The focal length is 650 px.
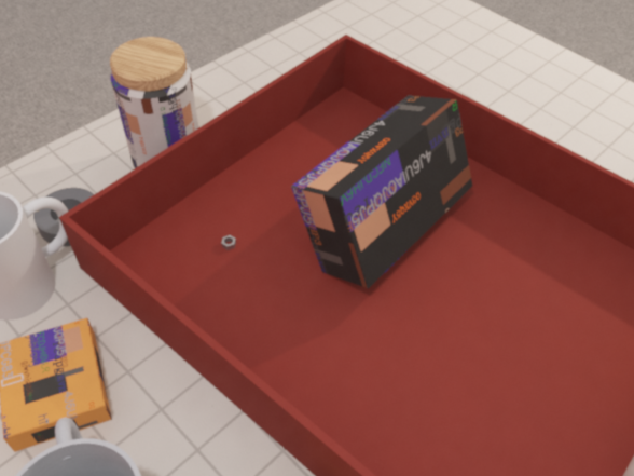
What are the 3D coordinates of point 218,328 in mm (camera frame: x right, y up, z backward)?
(-90, -83, -596)

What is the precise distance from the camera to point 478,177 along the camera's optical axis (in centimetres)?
73.1

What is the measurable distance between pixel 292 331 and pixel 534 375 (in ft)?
0.719

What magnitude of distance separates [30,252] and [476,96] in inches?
21.93

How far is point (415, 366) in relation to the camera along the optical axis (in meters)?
0.576

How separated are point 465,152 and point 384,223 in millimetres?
136

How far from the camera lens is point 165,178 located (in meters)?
0.656

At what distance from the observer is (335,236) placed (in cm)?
58.3

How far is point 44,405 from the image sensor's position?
519 mm

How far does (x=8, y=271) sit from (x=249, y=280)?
210 mm

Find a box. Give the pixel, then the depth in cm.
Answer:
(385, 188), 58.4 cm

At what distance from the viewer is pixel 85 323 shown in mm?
568

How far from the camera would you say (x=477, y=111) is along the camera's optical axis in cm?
70.3

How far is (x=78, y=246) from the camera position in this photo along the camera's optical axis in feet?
1.954

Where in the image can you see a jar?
(152, 95)

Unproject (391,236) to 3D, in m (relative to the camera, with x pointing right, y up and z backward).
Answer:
(0.070, 0.001, -0.606)
